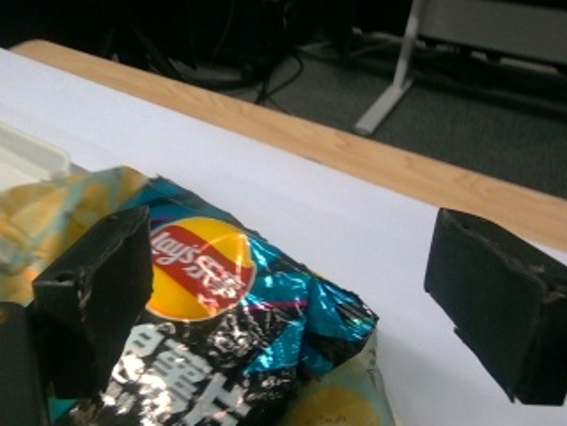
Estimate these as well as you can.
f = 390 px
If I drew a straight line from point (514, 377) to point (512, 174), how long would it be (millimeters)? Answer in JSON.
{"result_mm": 1446}
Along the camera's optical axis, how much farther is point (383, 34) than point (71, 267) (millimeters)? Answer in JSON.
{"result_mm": 1882}
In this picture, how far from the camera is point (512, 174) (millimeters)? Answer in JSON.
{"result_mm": 1325}
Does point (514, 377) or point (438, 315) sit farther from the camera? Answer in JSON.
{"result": "point (438, 315)"}
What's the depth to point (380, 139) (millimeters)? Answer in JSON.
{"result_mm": 1427}
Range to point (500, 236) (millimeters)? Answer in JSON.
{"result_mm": 83}
